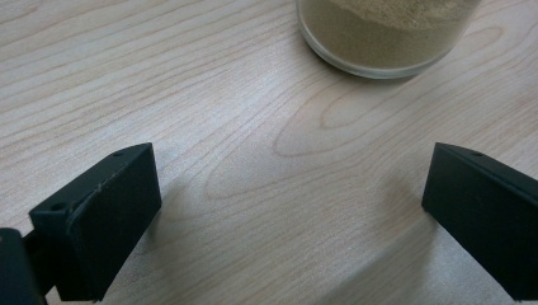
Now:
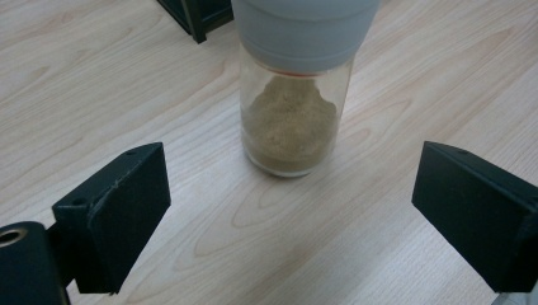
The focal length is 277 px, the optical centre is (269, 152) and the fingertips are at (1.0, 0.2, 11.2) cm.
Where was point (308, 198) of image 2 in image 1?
[407, 120]
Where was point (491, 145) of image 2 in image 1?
out of view
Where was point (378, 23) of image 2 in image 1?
out of view
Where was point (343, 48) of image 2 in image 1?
out of view
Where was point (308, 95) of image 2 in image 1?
out of view
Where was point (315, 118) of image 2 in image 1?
out of view
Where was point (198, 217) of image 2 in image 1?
[215, 135]
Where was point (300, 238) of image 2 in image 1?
[394, 182]
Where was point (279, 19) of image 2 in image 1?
out of view
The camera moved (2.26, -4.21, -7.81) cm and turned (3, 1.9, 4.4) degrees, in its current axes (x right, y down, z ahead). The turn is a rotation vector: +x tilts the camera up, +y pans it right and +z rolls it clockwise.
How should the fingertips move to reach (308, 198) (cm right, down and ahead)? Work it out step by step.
Same point in image 1: (407, 120)
Lens distortion: small
Corrected for the turn = (407, 120) rotated by (-3, -1.9, -4.4) degrees = (393, 125)
Disparity in x = 393 − 308 = 85 px
Pixels from centre = 393 − 269 = 124 px
Depth = (focal length × move right − pixels from centre × move ahead) ÷ disparity = (277 × 2.26 − 124 × (-7.81)) ÷ 85 = (626.02 − (-968.44)) ÷ 85 = 1594.46 ÷ 85 = 18.8 cm
Right of the camera = (x − centre x) × depth ÷ focal length = (308 − 269) × 18.8 ÷ 277 = 2.6 cm
Down from the camera = (y − centre y) × depth ÷ focal length = (198 − 152) × 18.8 ÷ 277 = 3.1 cm
Offset = (right, down, depth) − fingertips = (2.6, 3.1, 18.8) − (1.0, 0.2, 11.2) = (1.6, 2.9, 7.6) cm
Between the fingers? no
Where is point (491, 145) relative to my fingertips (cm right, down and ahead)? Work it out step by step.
Same point in image 1: out of view, so can't triangulate
Depth by eye ≈ 21.5 cm
Right of the camera ≈ 17.5 cm
Down from the camera ≈ -0.6 cm
Offset = (right, down, depth) − fingertips = (17.5, -0.6, 21.5) − (1.0, 0.2, 11.2) = (16.5, -0.8, 10.3) cm
Between the fingers? no
